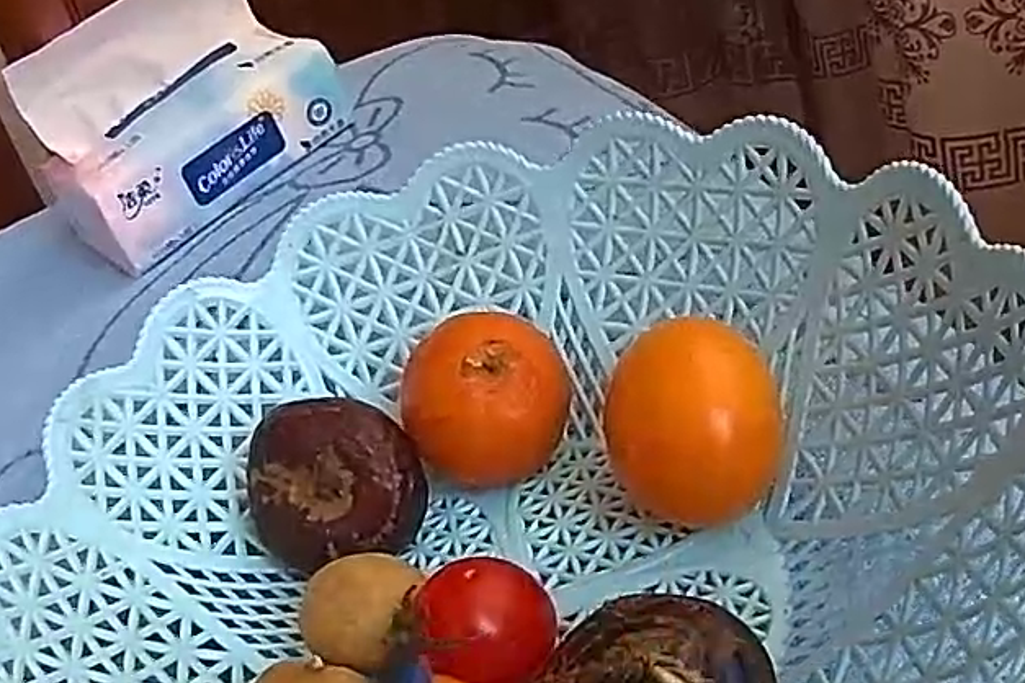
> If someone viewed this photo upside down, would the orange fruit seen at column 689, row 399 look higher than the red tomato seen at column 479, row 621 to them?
No.
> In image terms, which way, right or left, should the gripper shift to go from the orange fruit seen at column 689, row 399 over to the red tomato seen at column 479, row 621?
Left.
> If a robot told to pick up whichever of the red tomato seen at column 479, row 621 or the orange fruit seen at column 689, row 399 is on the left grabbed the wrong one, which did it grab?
The orange fruit.
